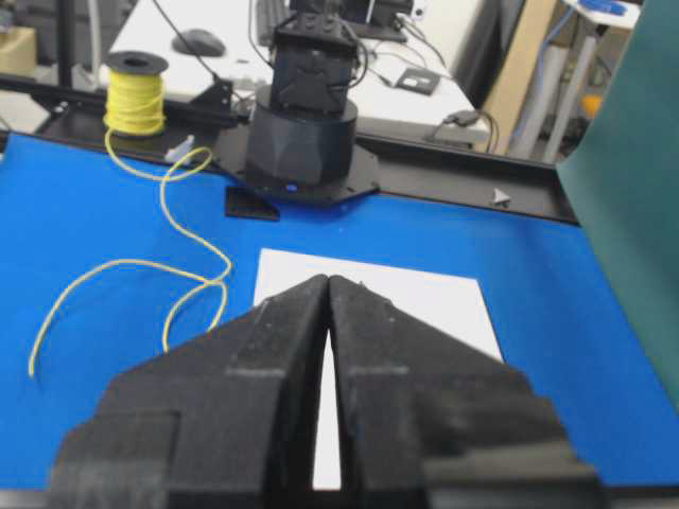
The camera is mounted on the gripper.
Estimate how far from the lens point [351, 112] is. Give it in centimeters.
roughly 70.2 centimeters
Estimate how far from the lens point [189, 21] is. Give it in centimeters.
roughly 133.0 centimeters
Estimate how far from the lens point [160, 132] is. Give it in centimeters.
roughly 83.1 centimeters
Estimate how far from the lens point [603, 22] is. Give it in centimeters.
roughly 221.7 centimeters
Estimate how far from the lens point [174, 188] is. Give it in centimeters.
roughly 72.8 centimeters
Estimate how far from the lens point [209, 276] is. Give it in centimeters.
roughly 60.1 centimeters
